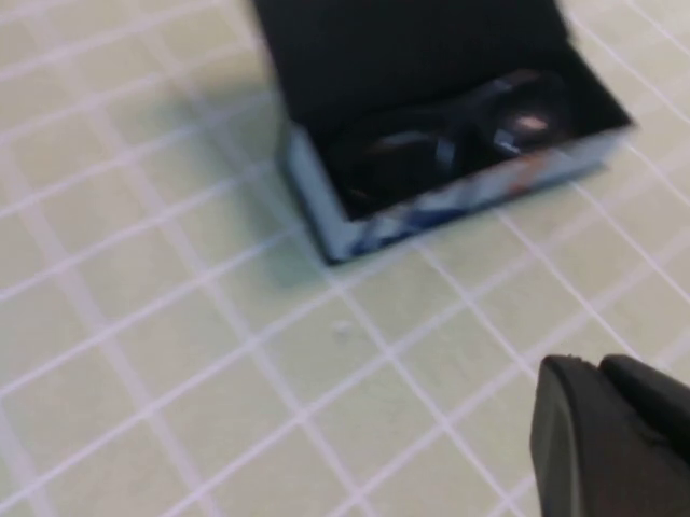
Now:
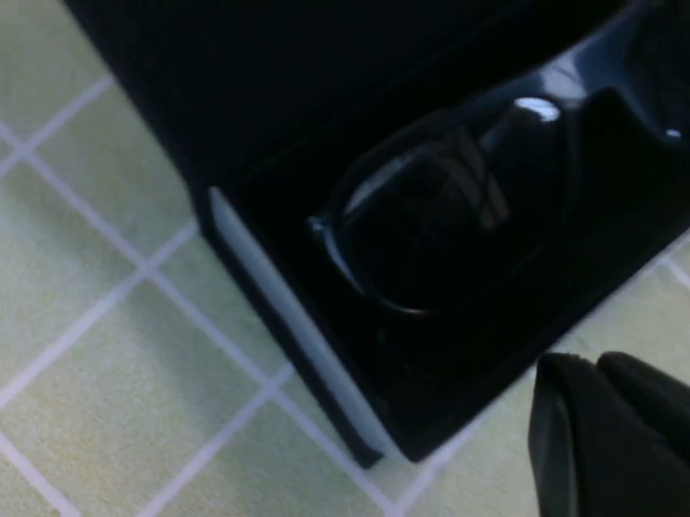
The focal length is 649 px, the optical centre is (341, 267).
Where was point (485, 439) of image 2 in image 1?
[399, 276]
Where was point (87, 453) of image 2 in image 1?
[202, 240]
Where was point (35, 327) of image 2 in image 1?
[188, 185]
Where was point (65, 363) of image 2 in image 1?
[199, 202]
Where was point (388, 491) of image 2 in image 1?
[345, 287]
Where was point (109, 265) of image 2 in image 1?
[227, 167]
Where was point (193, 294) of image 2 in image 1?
[264, 187]
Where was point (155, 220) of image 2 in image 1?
[252, 153]
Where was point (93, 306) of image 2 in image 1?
[216, 182]
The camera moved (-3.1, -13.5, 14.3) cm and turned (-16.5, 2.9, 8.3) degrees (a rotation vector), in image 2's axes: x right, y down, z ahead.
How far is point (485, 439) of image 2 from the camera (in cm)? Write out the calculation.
In image 1: (399, 276)
Lens distortion: small
With the camera's turn undone = (399, 276) rotated by (16.5, -2.9, -8.3) degrees = (354, 79)
Shift in y = 79 - 439 = -360 px
Pixels from centre = 79 - 267 = -188 px
Depth = (focal length * move down - pixels from centre * move ahead) / shift = (649 * (-13.5) - (-188) * 14.3) / (-360) = (-8761.5 - (-2688.4)) / (-360) = -6073.1 / (-360) = 16.9 cm
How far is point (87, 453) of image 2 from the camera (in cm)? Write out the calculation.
In image 1: (202, 240)
Lens distortion: small
With the camera's turn undone = (202, 240) rotated by (16.5, -2.9, -8.3) degrees = (142, 69)
Shift in y = 69 - 453 = -384 px
Pixels from centre = 69 - 267 = -198 px
Depth = (focal length * move down - pixels from centre * move ahead) / shift = (649 * (-13.5) - (-198) * 14.3) / (-384) = (-8761.5 - (-2831.4)) / (-384) = -5930.1 / (-384) = 15.4 cm
